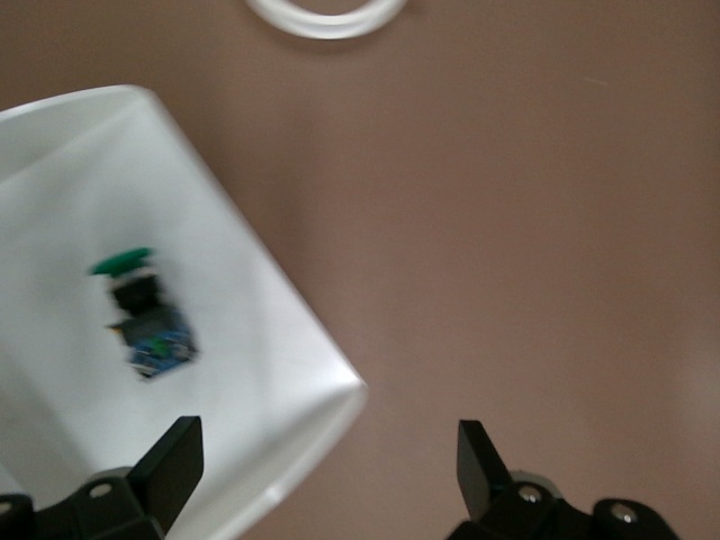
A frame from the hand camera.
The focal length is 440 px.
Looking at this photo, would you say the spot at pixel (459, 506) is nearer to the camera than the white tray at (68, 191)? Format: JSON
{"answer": false}
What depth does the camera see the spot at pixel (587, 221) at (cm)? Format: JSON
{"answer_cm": 42}
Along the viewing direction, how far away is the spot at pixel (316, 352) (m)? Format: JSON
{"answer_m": 0.33}
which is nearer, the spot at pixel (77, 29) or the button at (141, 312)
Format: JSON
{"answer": "button at (141, 312)"}
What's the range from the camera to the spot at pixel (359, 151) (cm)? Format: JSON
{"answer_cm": 39}
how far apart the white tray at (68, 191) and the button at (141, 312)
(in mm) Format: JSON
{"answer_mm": 94}
